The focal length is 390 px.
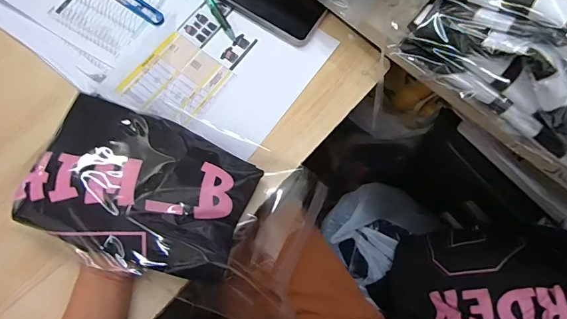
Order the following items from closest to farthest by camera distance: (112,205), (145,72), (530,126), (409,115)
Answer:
1. (112,205)
2. (530,126)
3. (145,72)
4. (409,115)

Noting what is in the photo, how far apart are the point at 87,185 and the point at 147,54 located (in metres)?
0.211

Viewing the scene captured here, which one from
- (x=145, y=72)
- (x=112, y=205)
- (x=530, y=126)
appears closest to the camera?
(x=112, y=205)

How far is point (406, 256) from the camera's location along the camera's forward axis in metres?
0.867

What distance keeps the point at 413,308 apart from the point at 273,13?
0.618 meters

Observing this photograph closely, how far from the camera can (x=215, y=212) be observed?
0.445m

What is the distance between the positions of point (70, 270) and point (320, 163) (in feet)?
2.406

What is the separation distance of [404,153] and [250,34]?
617mm

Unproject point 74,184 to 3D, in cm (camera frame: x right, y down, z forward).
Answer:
(-23.0, 2.7, 41.5)

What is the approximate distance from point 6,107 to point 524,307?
2.718 ft

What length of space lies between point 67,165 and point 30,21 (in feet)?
0.825

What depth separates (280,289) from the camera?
479 mm

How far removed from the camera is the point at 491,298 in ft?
2.138

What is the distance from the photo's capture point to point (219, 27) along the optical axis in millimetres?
563

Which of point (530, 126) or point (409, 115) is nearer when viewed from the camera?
point (530, 126)

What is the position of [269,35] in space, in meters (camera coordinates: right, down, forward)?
(-0.021, -0.181, 0.571)

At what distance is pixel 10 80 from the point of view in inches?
20.10

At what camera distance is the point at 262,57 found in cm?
55.9

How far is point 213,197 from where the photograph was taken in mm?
445

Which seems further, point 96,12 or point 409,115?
point 409,115

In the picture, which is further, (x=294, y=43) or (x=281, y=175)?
(x=294, y=43)

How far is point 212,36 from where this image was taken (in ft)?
1.836

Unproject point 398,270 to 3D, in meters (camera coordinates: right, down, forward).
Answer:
(0.256, 0.248, 0.872)
